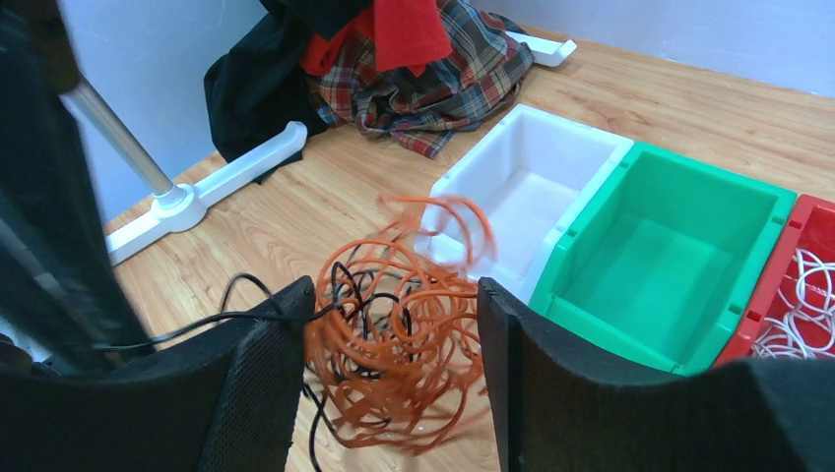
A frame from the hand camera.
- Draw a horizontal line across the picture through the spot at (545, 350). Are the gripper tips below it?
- No
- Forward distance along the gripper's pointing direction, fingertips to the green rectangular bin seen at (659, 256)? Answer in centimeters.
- Roughly 15.2cm
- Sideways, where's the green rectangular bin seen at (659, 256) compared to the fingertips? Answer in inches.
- 9.1in to the right
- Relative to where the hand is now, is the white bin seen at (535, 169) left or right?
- Right
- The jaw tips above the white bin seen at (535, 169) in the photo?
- No
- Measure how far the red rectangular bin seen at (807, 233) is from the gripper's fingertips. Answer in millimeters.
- Roughly 344mm
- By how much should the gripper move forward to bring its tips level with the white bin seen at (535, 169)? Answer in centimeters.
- Roughly 27.6cm
